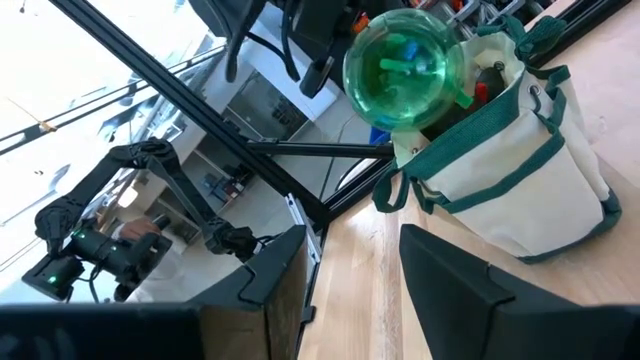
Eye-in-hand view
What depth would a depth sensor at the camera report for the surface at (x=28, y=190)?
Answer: around 372.1 cm
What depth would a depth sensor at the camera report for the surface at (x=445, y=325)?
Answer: around 7.5 cm
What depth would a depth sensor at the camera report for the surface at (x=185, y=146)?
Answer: around 459.7 cm
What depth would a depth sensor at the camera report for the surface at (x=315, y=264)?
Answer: around 60.8 cm
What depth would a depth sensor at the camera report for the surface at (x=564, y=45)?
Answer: around 44.9 cm
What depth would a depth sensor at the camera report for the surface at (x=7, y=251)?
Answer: around 360.2 cm
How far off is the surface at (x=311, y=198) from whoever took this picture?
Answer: around 67.4 cm
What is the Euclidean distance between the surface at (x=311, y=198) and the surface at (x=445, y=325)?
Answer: around 60.0 cm
